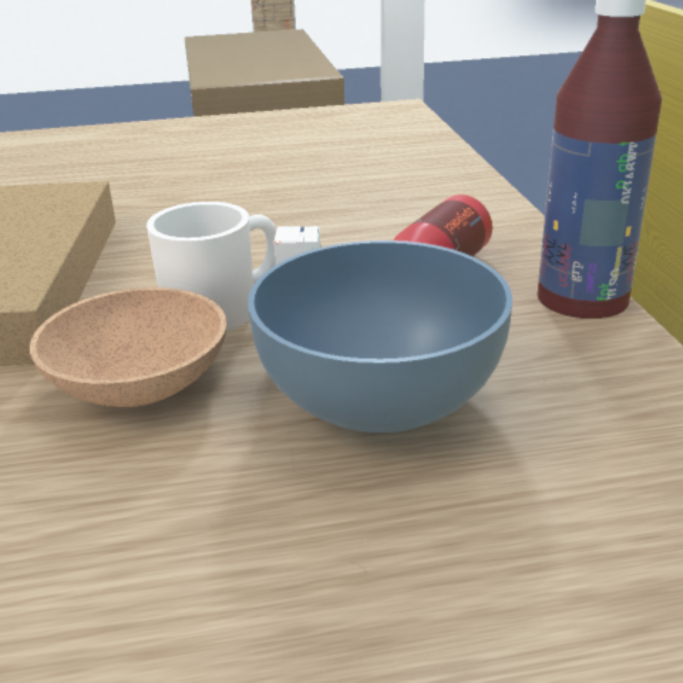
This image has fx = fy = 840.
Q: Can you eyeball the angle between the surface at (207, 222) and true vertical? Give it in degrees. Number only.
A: 1
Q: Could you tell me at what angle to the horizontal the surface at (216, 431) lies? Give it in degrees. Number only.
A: 0
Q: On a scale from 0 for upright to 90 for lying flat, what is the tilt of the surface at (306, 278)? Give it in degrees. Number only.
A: 5
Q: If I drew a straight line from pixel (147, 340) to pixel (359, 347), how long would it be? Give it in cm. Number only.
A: 15
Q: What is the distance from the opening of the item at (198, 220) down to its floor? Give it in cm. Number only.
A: 7
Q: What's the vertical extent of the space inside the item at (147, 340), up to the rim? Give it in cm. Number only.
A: 4
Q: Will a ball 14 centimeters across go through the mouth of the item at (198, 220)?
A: no
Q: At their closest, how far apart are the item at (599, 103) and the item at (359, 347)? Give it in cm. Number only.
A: 10
